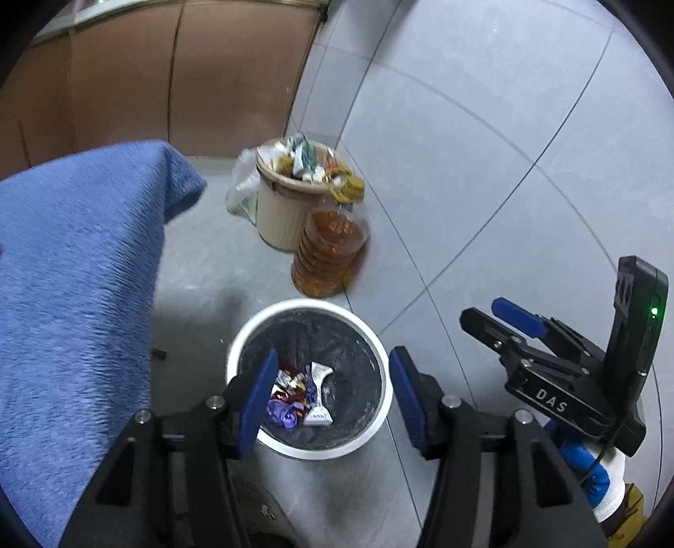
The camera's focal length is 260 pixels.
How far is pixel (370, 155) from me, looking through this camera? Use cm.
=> 61.0
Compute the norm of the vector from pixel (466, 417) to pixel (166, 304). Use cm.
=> 71.1
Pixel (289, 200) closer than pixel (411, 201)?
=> No
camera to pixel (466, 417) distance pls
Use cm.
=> 6.6
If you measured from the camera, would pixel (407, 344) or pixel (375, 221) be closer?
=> pixel (407, 344)
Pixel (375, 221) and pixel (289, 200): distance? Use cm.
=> 22.2
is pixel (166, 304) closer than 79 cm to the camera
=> Yes
